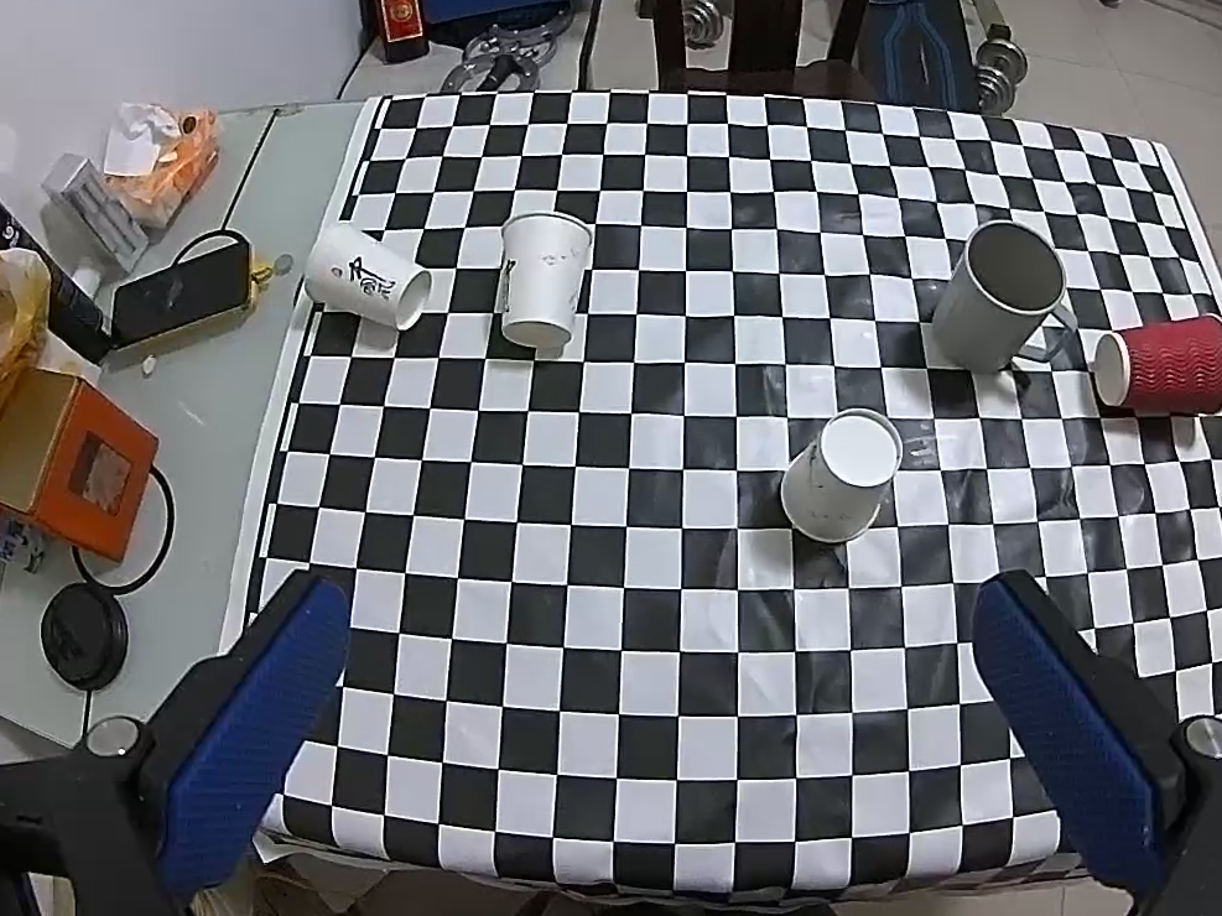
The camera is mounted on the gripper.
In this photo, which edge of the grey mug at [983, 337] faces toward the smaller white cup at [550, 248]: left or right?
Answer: Left.
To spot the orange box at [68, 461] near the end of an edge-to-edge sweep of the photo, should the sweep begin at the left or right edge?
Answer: Right.
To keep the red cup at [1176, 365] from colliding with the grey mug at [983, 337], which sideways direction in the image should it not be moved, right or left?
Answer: Left.
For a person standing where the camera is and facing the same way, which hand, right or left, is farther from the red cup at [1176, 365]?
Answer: Left.
